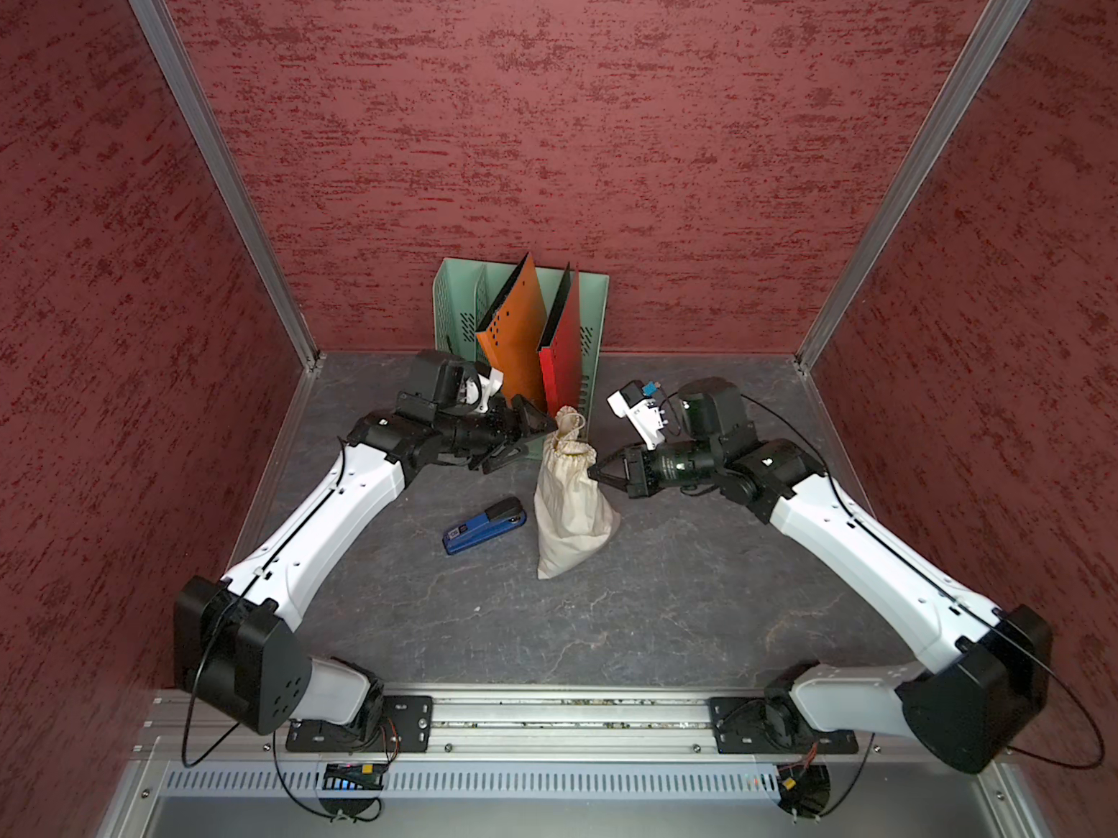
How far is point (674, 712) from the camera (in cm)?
77.7
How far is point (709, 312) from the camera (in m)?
1.178
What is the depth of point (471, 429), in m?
0.661
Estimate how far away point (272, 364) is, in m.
1.114
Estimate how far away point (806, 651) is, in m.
0.828
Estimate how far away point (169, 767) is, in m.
0.728
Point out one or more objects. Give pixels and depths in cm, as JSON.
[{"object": "blue black stapler", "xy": [507, 514], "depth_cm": 94.0}, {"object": "aluminium mounting rail", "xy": [457, 724], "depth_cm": 77.0}]
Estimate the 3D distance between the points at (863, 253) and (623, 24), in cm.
63.9
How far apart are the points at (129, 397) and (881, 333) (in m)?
1.281
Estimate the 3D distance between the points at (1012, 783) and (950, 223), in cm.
83.4
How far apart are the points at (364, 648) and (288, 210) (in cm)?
79.5
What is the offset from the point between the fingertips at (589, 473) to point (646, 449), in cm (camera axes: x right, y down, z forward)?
6.5, -4.0, -7.3
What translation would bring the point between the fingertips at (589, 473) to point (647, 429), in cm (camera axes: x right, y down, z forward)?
6.9, -6.4, -5.7
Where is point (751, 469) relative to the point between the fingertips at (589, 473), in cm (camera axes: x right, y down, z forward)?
14.9, -2.9, -18.9
